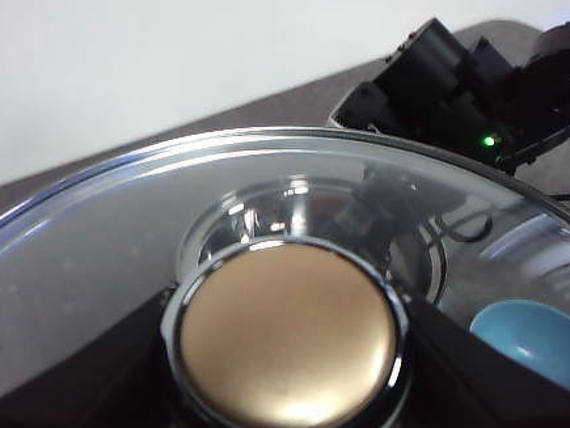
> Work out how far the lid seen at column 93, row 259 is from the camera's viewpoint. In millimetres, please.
197 millimetres
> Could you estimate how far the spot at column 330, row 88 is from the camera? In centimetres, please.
101.5 centimetres
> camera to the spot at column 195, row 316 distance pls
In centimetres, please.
10.2 centimetres
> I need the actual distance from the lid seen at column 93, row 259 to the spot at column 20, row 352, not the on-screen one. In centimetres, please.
3.5 centimetres
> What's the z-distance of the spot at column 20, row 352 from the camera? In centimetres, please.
18.3 centimetres
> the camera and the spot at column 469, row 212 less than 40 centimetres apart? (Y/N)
Y
